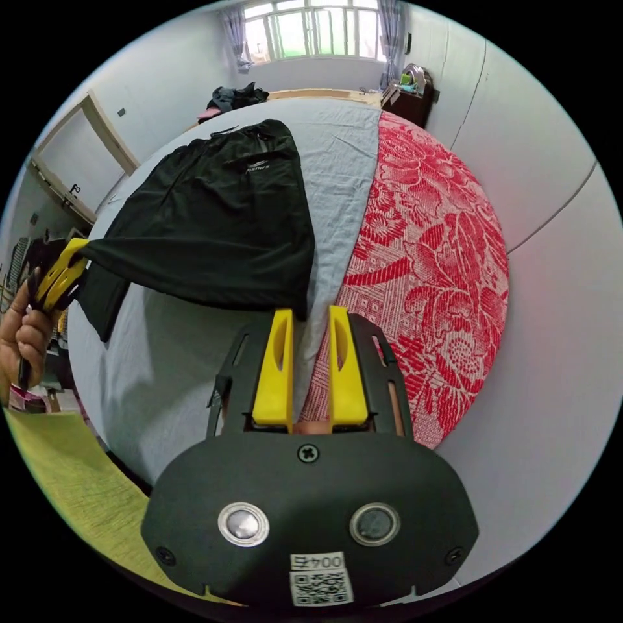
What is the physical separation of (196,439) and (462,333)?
55.5 cm

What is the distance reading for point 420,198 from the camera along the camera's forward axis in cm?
36.3

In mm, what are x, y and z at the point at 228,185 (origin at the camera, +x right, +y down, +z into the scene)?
(-217, -350, 383)

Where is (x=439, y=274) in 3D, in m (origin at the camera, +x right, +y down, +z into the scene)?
(0.265, -0.085, 0.310)

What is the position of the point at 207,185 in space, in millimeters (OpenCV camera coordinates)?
(-284, -363, 382)

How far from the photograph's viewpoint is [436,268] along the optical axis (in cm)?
31.4

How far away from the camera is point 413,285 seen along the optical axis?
1.009 ft

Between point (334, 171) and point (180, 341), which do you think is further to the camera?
point (334, 171)

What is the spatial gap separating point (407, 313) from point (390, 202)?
277 mm

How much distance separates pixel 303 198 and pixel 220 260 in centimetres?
22.1

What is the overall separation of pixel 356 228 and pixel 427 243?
0.162m

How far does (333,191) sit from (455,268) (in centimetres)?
32.8

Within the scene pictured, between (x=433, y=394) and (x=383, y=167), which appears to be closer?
(x=433, y=394)

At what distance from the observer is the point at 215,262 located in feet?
1.051

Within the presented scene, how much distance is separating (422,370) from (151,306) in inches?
21.76

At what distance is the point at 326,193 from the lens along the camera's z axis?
0.370 meters

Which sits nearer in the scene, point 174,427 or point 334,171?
point 174,427

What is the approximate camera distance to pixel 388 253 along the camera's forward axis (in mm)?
326

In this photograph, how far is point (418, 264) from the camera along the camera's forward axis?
31.8cm

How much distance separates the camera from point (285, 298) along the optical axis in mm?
292

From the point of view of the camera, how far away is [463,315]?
0.940 ft
